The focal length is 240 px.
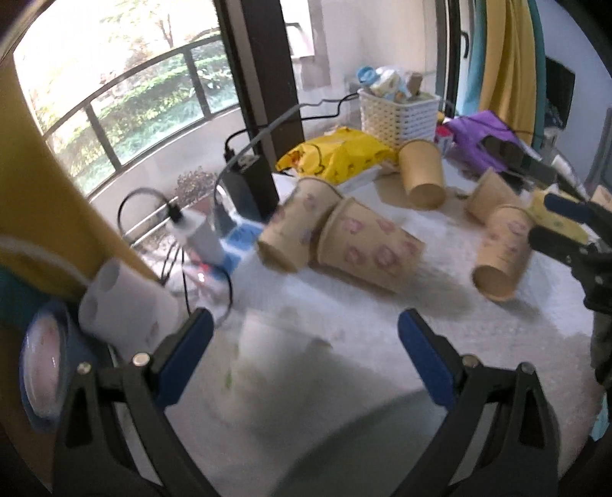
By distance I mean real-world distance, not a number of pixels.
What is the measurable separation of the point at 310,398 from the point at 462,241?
231 mm

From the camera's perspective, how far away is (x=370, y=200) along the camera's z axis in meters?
0.286

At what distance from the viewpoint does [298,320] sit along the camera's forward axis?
0.676ft

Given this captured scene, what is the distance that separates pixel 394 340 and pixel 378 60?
2.291 metres

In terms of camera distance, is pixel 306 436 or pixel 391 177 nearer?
pixel 306 436

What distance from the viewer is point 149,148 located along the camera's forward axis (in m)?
1.166

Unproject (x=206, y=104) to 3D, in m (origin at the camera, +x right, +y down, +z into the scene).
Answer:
(-0.661, -0.963, 1.256)

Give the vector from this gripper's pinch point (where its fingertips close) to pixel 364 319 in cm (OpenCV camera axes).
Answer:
(5.3, 2.9, 6.5)

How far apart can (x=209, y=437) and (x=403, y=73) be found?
459 millimetres

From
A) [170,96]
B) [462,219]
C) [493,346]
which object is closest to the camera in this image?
[493,346]

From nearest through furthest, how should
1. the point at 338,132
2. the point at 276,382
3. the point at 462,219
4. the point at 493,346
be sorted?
1. the point at 276,382
2. the point at 493,346
3. the point at 462,219
4. the point at 338,132

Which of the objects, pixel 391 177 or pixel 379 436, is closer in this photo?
pixel 379 436

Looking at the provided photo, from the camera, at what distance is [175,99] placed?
110.3 cm

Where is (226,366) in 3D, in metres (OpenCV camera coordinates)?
(-0.071, 0.107, 0.182)

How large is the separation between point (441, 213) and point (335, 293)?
17.3 cm

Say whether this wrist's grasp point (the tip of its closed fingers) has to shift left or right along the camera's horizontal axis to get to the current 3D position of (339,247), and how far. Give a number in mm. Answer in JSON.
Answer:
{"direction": "right", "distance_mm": 29}

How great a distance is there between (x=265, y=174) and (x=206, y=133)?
1.407m

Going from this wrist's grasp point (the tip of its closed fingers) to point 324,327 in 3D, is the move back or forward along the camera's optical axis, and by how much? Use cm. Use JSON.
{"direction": "forward", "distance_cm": 6.6}

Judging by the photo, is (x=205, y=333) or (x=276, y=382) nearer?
(x=205, y=333)

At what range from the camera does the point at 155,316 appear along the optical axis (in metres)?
0.208

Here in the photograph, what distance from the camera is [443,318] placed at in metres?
0.182

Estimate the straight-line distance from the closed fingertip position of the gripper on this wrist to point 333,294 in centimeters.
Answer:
9.1

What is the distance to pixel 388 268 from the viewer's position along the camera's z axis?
0.182m

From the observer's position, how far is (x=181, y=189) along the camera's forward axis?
4.498 ft

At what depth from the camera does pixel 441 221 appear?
252mm

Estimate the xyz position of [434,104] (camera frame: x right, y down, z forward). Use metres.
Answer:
(0.178, -0.197, 0.241)

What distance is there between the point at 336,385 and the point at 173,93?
1.651m
